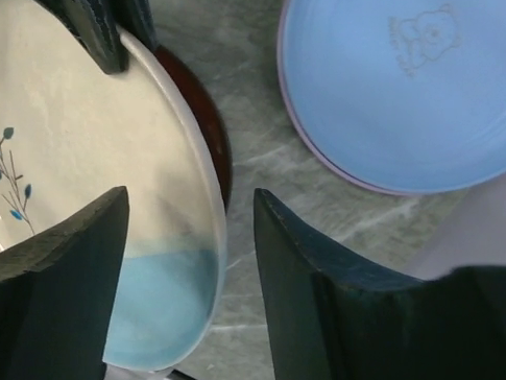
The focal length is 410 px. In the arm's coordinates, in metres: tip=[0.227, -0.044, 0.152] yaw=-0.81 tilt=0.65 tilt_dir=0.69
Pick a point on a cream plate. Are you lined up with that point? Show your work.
Cream plate: at (45, 133)
Spot straight below the gripper: (188, 188)
Gap right in the picture ≈ -0.072 m
Gap up in the picture ≈ 0.012 m
Picture right, in the arm's axes = (cos(yaw), sin(yaw)) = (cos(-0.81), sin(-0.81)) = (0.689, -0.724)
Picture up, in the arm's axes = (-sin(yaw), cos(yaw)) = (0.724, 0.689)
Move = gap right × picture right + gap up × picture up = -0.072 × (0.689, -0.724) + 0.012 × (0.724, 0.689) = (-0.041, 0.060) m
Goal = tip + move = (0.227, -0.044) + (-0.041, 0.060) = (0.186, 0.016) m
Distance to move = √((-0.041)² + 0.060²) = 0.073 m
Lined up (within 0.02 m)? 0.073 ≥ 0.02, so no
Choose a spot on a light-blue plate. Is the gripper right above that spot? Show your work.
Light-blue plate: at (405, 39)
Spot straight below the gripper: (188, 188)
Gap right in the picture ≈ 0.145 m
Gap up in the picture ≈ 0.061 m
Picture right, in the arm's axes = (cos(yaw), sin(yaw)) = (cos(-0.81), sin(-0.81)) = (0.689, -0.724)
Picture up, in the arm's axes = (-sin(yaw), cos(yaw)) = (0.724, 0.689)
Move = gap right × picture right + gap up × picture up = 0.145 × (0.689, -0.724) + 0.061 × (0.724, 0.689) = (0.144, -0.063) m
Goal = tip + move = (0.227, -0.044) + (0.144, -0.063) = (0.371, -0.107) m
Distance to move = √(0.144² + (-0.063)²) = 0.157 m
Lined up (within 0.02 m)? 0.157 ≥ 0.02, so no
